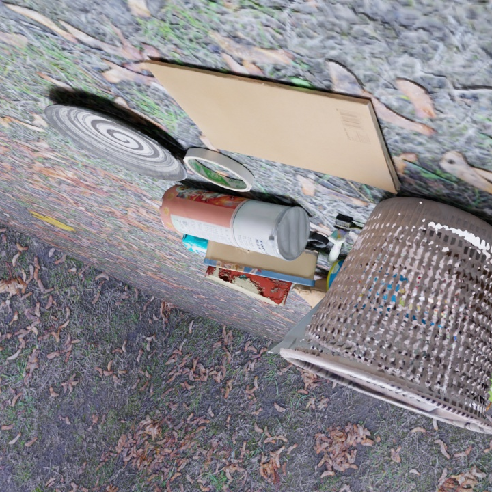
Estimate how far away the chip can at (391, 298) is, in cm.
91.3
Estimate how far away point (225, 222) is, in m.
0.81
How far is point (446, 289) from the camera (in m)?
0.75
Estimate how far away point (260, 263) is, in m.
0.92
